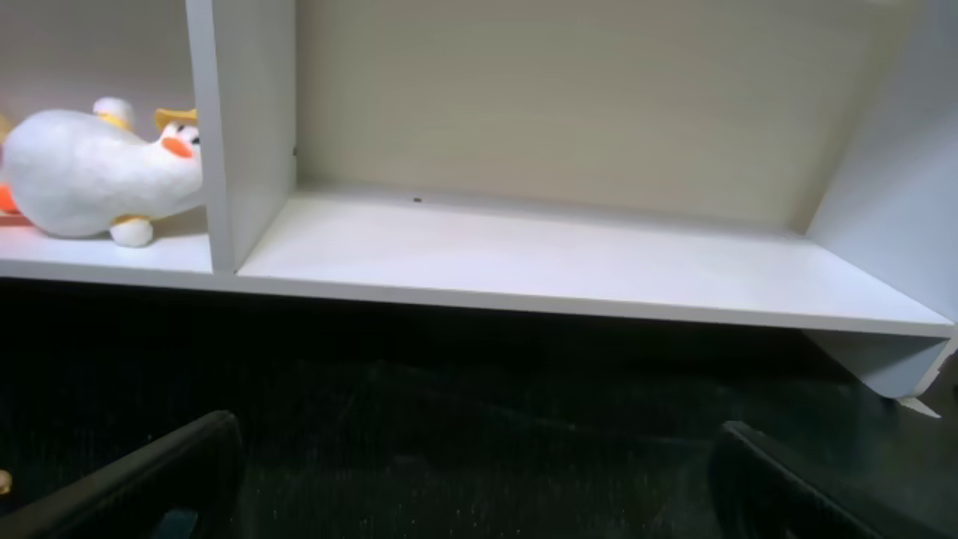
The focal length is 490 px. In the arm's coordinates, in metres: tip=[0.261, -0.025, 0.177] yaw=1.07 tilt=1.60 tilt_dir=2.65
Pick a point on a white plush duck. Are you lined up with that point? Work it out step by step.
White plush duck: pixel (98, 172)
Where the gripper would land if lowered vertically: below the image
Gap right in the image ≈ -0.228 m
Gap up in the image ≈ 0.207 m
Image right, in the arm's axes = (cos(yaw), sin(yaw)) = (cos(1.07), sin(1.07)) = (0.480, 0.877)
Image up, in the arm's axes = (-sin(yaw), cos(yaw)) = (-0.877, 0.480)
Move = gap right × image right + gap up × image up = -0.228 × (0.480, 0.877) + 0.207 × (-0.877, 0.480) = (-0.291, -0.101) m
New position = tip + move = (0.261, -0.025) + (-0.291, -0.101) = (-0.030, -0.126) m
Length of the move = √((-0.291)² + (-0.101)²) = 0.308 m
Lined up (within 0.02 m)? 0.308 ≥ 0.02, so no
